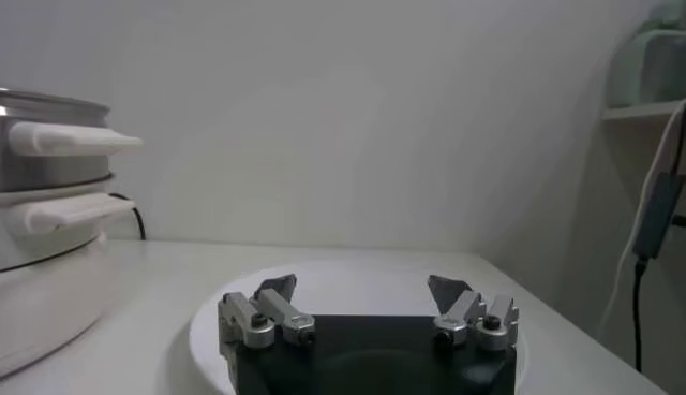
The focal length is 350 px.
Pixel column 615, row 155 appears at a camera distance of 67.7 cm.
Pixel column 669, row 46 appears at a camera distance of 58.9 cm.
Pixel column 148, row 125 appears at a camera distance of 62.5 cm.
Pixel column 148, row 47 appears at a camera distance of 60.5 cm.
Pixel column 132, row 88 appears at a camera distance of 61.4 cm.
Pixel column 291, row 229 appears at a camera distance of 66.5 cm.
